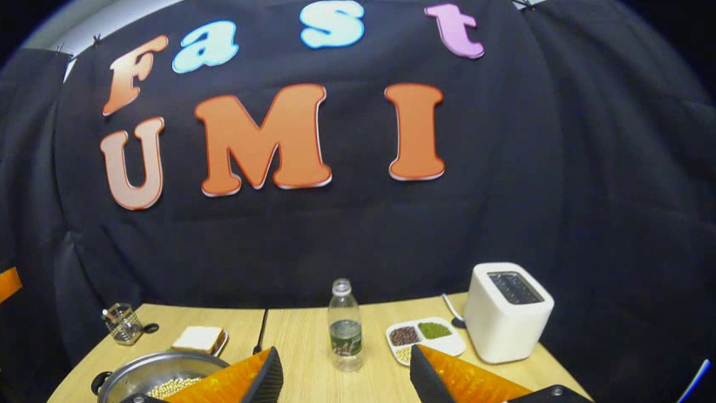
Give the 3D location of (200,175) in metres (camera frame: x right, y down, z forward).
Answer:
(-0.410, -0.089, 0.622)

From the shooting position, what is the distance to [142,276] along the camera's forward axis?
0.632m

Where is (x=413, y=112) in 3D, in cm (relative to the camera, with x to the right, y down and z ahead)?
(14.8, -27.0, 67.4)

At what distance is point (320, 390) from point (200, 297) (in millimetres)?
532

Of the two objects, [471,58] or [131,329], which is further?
[471,58]

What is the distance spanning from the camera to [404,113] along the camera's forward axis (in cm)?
67.1

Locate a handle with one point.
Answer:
(99, 383)

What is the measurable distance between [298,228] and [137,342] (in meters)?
0.560

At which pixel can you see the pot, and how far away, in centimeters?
[159, 371], 26.6 centimeters

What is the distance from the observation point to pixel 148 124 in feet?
1.837

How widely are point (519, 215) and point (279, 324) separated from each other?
0.773 meters

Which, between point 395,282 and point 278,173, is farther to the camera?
point 395,282

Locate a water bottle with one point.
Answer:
[346, 333]

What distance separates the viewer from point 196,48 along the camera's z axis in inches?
21.76

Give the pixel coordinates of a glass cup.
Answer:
(121,322)

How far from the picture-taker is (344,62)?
0.627 metres

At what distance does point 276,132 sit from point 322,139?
0.118 metres

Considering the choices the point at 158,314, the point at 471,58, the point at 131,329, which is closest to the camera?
the point at 131,329

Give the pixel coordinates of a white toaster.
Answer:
(508, 312)

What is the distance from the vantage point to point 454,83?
675mm

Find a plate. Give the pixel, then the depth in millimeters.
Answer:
[222, 344], 456 millimeters

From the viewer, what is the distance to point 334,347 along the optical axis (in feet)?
1.312

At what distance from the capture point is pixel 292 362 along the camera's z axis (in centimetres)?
43.1
